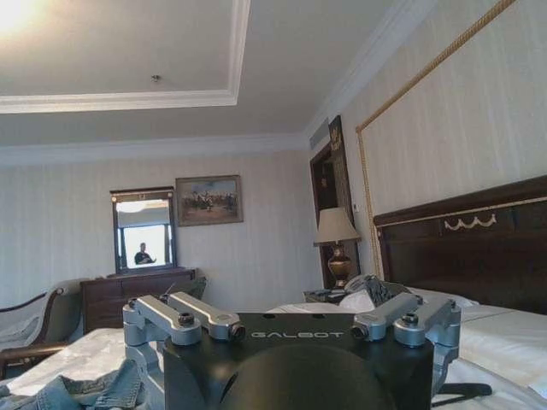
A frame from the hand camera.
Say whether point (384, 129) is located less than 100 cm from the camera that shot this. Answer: No.
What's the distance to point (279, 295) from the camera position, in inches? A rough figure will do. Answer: 163 in.
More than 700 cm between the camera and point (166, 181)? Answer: No.
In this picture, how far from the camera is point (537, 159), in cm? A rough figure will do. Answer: 132 cm.
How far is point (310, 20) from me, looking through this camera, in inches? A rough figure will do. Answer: 88 in.
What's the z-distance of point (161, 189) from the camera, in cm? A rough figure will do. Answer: 406 cm.
